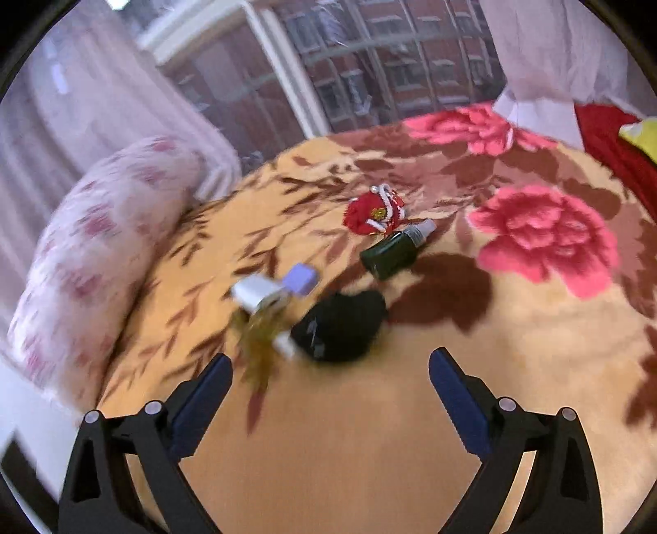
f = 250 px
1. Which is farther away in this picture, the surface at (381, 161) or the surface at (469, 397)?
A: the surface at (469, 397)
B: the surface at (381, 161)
B
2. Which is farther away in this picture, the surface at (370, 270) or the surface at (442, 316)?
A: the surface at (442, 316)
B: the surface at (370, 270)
B
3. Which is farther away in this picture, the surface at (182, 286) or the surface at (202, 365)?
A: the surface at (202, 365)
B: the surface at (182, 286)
B
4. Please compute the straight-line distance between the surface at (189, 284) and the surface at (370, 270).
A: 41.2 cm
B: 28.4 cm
B
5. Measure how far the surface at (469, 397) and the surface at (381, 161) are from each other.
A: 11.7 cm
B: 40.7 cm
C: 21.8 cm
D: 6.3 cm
B
